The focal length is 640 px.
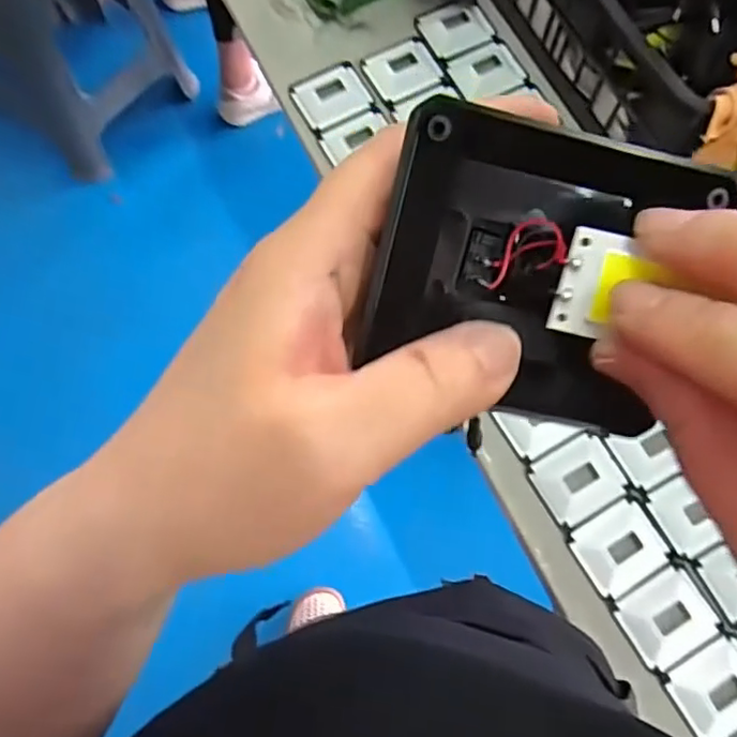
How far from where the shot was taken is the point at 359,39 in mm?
779

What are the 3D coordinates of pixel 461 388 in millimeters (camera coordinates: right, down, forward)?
(20, 4, 137)

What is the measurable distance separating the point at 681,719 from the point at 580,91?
630 mm

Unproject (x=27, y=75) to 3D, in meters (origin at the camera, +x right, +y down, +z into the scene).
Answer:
(-0.798, -0.685, 1.501)

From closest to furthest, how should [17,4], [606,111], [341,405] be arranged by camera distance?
[341,405] < [606,111] < [17,4]

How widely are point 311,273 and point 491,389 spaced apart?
0.048 meters

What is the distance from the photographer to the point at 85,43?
176.3 centimetres

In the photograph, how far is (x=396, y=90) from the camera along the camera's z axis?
720mm

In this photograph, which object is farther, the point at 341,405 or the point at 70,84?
the point at 70,84

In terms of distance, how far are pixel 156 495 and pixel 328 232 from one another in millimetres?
66

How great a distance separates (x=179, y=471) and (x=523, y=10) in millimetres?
778

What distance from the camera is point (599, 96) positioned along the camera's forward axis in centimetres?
69.0

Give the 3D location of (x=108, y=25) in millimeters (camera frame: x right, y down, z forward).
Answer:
(-723, -955, 1785)

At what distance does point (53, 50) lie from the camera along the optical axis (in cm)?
137.7

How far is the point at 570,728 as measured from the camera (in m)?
0.229

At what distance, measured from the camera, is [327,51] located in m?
0.772

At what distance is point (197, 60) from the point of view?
1660 mm

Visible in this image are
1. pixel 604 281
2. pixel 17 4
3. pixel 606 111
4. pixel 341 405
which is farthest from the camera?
pixel 17 4

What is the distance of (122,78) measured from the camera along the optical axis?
1.519 m

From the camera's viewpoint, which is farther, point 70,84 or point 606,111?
point 70,84

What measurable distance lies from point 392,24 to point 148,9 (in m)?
0.979

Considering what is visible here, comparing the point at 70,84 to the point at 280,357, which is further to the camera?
the point at 70,84

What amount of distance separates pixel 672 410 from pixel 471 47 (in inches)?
27.91
